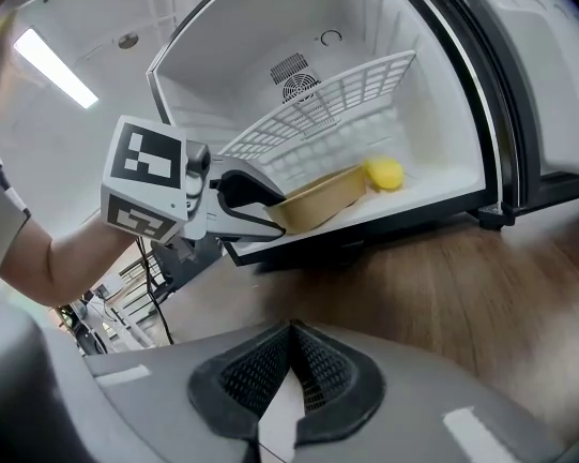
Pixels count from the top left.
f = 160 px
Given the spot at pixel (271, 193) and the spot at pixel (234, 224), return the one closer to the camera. the spot at pixel (234, 224)
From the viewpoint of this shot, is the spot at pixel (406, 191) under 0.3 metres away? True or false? true
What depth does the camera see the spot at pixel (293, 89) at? 0.314 metres
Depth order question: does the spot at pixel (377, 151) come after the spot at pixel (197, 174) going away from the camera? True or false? true
